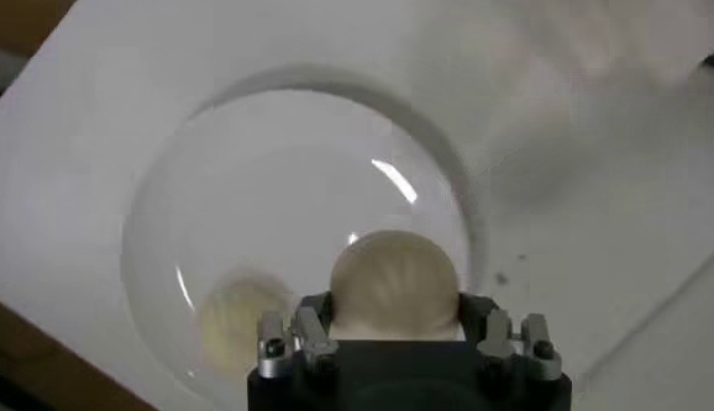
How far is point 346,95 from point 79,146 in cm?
24.7

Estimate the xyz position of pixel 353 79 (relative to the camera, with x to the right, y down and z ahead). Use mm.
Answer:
(-2, -114, 367)

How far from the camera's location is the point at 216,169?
37.9 cm

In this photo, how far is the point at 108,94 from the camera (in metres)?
0.37

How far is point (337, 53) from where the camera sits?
363 mm

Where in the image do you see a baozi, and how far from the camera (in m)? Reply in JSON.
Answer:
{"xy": [229, 323], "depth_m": 0.406}

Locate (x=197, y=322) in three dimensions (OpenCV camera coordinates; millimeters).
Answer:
(-161, 118, 414)

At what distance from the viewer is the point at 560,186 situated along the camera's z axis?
38.8cm

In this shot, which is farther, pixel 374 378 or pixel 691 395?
pixel 691 395

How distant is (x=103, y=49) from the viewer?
0.36 meters

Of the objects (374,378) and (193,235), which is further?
(193,235)

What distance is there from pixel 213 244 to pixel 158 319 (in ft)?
0.31

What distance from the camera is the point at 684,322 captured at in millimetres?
417

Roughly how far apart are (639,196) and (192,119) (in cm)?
43.9

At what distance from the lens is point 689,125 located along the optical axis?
0.38 meters

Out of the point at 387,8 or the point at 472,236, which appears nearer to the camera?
the point at 387,8

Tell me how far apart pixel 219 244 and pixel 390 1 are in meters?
0.28

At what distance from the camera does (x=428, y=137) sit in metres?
0.38
